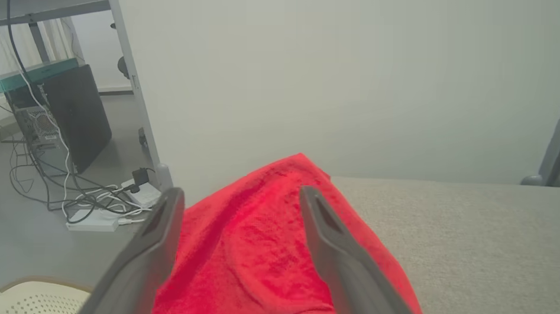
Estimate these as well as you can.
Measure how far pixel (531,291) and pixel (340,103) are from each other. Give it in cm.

~47.8 centimeters

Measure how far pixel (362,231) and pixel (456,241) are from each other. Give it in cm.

~15.4 centimeters

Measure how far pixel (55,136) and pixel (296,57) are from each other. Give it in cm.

~105.4 centimeters

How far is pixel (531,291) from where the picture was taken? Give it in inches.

~10.5 inches

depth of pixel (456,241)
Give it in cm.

~32.7 centimeters

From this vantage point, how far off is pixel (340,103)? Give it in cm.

~67.4 centimeters

